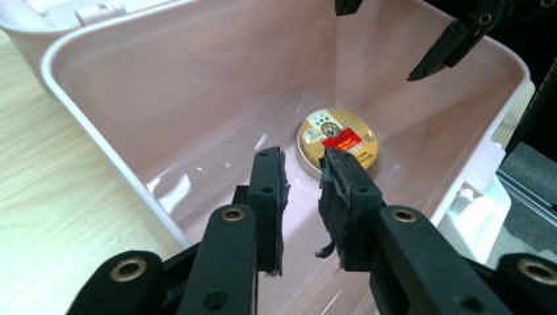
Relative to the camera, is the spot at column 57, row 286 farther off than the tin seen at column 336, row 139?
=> Nope
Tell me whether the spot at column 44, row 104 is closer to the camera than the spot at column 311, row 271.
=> Nope
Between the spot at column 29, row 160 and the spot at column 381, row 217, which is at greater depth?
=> The spot at column 29, row 160
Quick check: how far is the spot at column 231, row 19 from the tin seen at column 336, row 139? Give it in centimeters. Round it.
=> 13 centimetres
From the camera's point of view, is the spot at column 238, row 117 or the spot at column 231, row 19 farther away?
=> The spot at column 238, row 117
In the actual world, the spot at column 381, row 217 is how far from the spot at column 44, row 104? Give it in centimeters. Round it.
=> 30 centimetres
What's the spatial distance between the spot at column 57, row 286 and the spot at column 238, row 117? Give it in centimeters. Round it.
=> 18 centimetres
